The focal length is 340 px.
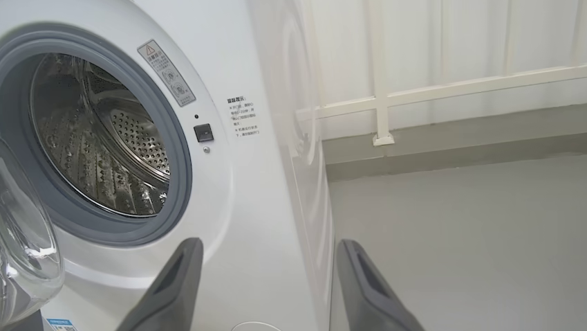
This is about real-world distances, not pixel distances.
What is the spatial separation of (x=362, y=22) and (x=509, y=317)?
0.880m

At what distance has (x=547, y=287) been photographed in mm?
676

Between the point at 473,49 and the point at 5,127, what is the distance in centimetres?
121.7

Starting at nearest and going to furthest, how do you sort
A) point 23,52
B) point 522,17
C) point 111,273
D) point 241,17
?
point 241,17 < point 23,52 < point 111,273 < point 522,17

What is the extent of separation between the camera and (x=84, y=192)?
58.5 cm

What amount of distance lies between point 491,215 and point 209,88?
2.718ft

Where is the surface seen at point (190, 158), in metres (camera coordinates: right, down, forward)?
(-0.139, -0.009, 0.444)

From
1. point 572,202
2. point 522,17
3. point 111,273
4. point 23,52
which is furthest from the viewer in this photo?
point 522,17

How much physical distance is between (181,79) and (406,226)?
737 millimetres

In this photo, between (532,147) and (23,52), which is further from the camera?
(532,147)

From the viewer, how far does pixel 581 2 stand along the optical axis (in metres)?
1.028

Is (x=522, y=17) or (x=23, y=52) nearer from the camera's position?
(x=23, y=52)

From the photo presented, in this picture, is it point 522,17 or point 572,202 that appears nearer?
point 572,202

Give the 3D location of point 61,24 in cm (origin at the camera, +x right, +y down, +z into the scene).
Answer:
(-27.4, -16.7, 38.2)

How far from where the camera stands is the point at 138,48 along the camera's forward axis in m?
0.385

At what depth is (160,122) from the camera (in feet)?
1.367

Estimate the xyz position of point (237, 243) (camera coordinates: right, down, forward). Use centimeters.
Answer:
(-8.1, 11.2, 47.1)

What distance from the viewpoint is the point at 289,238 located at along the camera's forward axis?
45.7 cm

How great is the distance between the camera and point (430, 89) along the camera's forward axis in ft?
3.747

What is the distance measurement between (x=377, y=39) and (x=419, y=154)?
0.388 m

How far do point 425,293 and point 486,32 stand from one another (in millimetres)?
826

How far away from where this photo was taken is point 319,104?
1.218 meters

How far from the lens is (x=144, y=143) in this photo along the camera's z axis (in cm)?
76.6
